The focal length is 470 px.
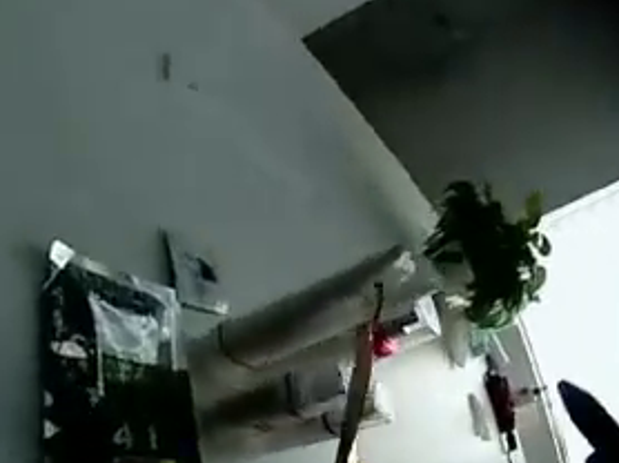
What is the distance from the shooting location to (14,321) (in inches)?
8.56

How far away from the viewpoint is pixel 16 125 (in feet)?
0.892

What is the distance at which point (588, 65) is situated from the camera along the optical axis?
8.438 feet

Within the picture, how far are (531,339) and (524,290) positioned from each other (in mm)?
1485

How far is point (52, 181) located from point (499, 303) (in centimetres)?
101.7

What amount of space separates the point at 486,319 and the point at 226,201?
0.839 meters

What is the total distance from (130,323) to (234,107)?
0.385 meters

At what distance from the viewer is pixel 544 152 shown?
2.569 meters

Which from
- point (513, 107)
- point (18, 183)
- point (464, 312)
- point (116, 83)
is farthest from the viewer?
point (513, 107)

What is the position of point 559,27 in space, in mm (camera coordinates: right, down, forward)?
(1757, -1467, 2759)

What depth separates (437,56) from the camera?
3.160 m

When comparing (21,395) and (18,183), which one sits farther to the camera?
(18,183)

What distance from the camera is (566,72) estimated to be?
264.4 centimetres

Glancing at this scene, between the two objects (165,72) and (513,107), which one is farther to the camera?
(513,107)

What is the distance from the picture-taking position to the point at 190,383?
0.310 meters

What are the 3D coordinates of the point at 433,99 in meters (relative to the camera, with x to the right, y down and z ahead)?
(0.844, -0.917, 3.066)

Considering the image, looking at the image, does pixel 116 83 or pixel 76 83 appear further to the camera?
pixel 116 83

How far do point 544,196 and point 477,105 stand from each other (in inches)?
30.85

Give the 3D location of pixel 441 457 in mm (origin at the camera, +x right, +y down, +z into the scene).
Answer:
(233, 392, 730)

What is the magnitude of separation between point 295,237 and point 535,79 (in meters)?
2.820

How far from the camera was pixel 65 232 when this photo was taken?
27.9 cm

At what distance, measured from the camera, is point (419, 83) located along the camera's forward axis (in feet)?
10.357

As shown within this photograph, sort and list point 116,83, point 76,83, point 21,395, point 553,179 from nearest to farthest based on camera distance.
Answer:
point 21,395, point 76,83, point 116,83, point 553,179
